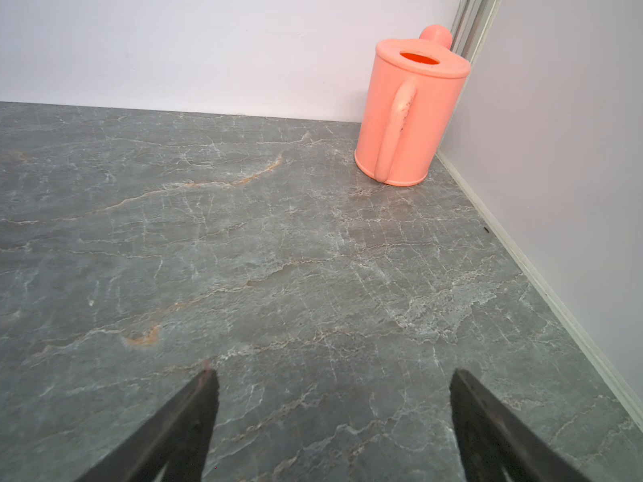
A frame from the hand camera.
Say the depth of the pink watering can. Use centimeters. 25.0 cm.
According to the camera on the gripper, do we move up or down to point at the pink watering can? Up.
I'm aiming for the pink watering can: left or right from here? Right.
